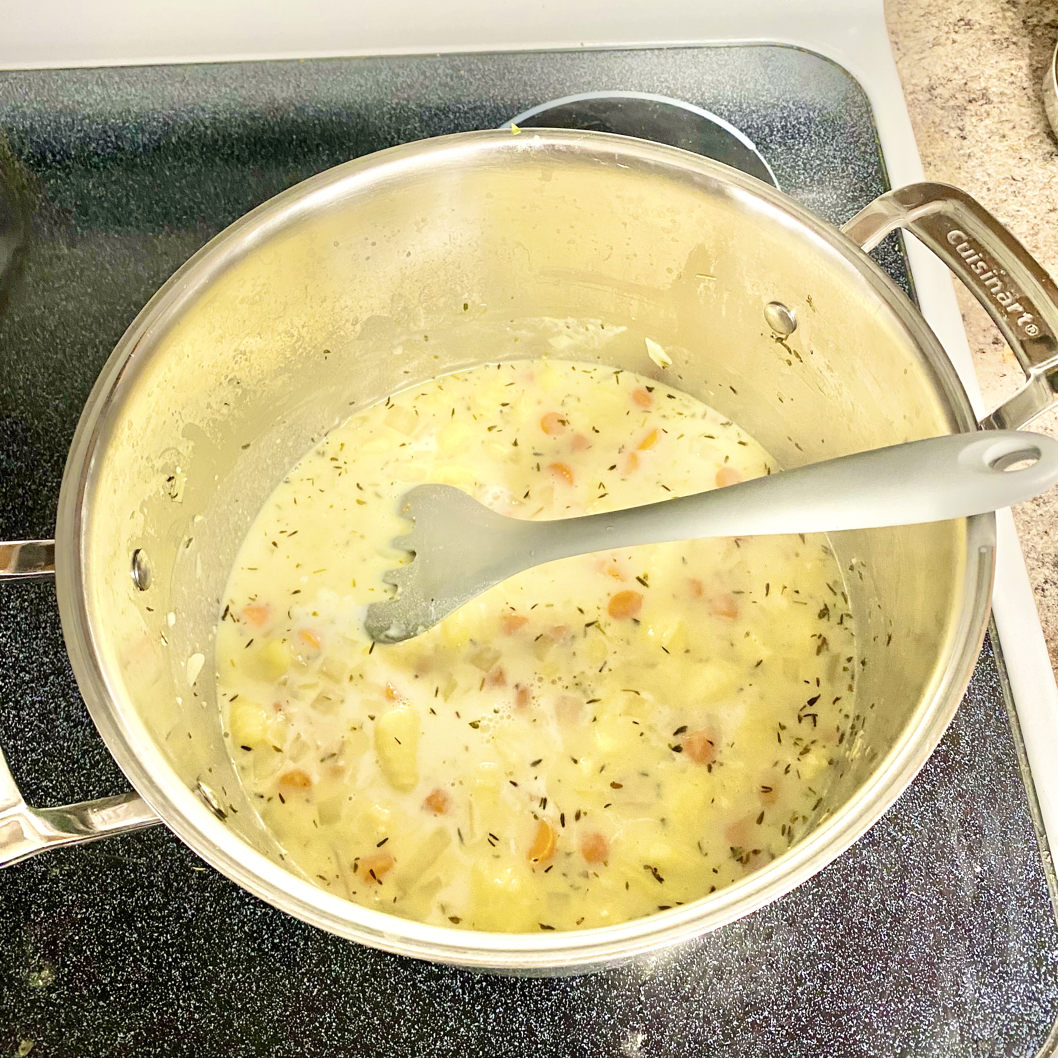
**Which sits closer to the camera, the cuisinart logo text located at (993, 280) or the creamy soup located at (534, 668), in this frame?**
The cuisinart logo text.

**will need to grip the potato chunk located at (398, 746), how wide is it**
That'd be about 15 millimetres.

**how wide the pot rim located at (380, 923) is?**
Best guess: 256 millimetres.

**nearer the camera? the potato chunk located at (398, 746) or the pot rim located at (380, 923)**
Looks like the pot rim.

